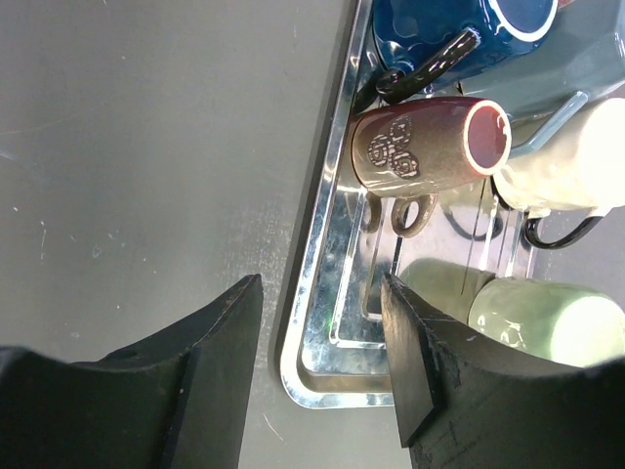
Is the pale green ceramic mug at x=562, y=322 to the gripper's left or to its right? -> The side of the gripper that the pale green ceramic mug at x=562, y=322 is on is the right.
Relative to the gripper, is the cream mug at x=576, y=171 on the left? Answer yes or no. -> no
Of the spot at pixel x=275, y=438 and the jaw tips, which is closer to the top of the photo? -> The jaw tips are nearer the top of the photo than the spot at pixel x=275, y=438.
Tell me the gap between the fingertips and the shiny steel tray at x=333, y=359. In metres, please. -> The Euclidean distance from the gripper fingertips to the shiny steel tray is 0.15 m.
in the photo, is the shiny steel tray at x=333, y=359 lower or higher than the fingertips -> The shiny steel tray at x=333, y=359 is lower in the photo.
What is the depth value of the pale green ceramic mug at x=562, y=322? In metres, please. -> The range from the camera to the pale green ceramic mug at x=562, y=322 is 0.27 m.
